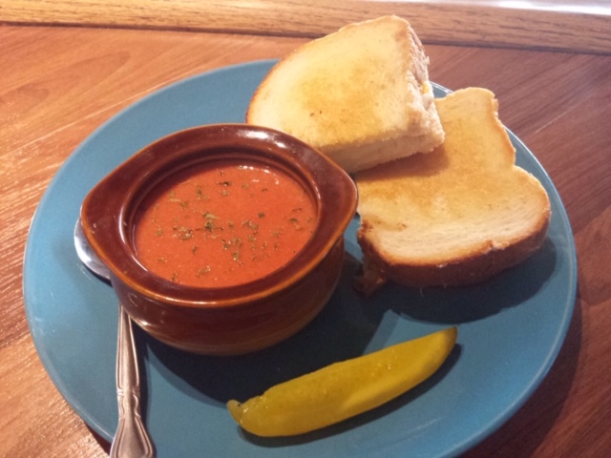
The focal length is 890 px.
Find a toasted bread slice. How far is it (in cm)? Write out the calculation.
Location: (452, 204)
Edge pixels: (362, 288), (513, 147)
Size in pixels = √((513 - 362)² + (288 - 147)²) = 207 px
True size ≈ 10.9 cm
Depth = focal length · true size / size in pixels = 890 · 10.9 / 207 = 46.9 cm
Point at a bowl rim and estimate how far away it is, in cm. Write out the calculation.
Location: (199, 150)
Edge pixels: (82, 226), (355, 188)
Size in pixels = √((355 - 82)² + (226 - 188)²) = 276 px
True size ≈ 12.8 cm
Depth = focal length · true size / size in pixels = 890 · 12.8 / 276 = 41.3 cm
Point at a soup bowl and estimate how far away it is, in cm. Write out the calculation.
Location: (240, 292)
Edge pixels: (89, 242), (343, 233)
Size in pixels = √((343 - 89)² + (242 - 233)²) = 254 px
True size ≈ 11.6 cm
Depth = focal length · true size / size in pixels = 890 · 11.6 / 254 = 40.6 cm
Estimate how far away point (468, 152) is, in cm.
49.7
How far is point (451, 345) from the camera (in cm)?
40.8
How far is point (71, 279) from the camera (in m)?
0.448
